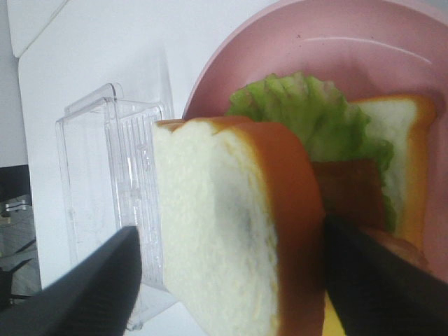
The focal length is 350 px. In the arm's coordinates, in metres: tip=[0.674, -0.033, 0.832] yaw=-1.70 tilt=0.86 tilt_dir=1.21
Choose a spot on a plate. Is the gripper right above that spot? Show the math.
Plate: pixel (375, 47)
Spot straight below the gripper: (226, 245)
Gap right in the image: about 0.008 m
Gap up in the image: about 0.072 m
Image right, in the arm's axes = (cos(yaw), sin(yaw)) = (cos(-1.70), sin(-1.70)) = (-0.129, -0.992)
Image up, in the arm's axes = (-sin(yaw), cos(yaw)) = (0.992, -0.129)
Move = gap right * image right + gap up * image up = 0.008 * (-0.129, -0.992) + 0.072 * (0.992, -0.129) = (0.070, -0.017) m
Target = tip + move = (0.674, -0.033) + (0.070, -0.017) = (0.744, -0.050) m
Distance to move = sqrt(0.070^2 + (-0.017)^2) = 0.072 m
Lined up (within 0.02 m)? 0.072 >= 0.02, so no
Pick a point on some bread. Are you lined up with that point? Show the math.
Bread: pixel (241, 210)
Spot straight below the gripper: (226, 245)
Gap right in the image: about 0.007 m
Gap up in the image: about 0.014 m
Image right, in the arm's axes = (cos(yaw), sin(yaw)) = (cos(-1.70), sin(-1.70)) = (-0.129, -0.992)
Image up, in the arm's axes = (-sin(yaw), cos(yaw)) = (0.992, -0.129)
Move = gap right * image right + gap up * image up = 0.007 * (-0.129, -0.992) + 0.014 * (0.992, -0.129) = (0.013, -0.009) m
Target = tip + move = (0.674, -0.033) + (0.013, -0.009) = (0.687, -0.042) m
Distance to move = sqrt(0.013^2 + (-0.009)^2) = 0.016 m
Lined up (within 0.02 m)? 0.016 < 0.02, so yes
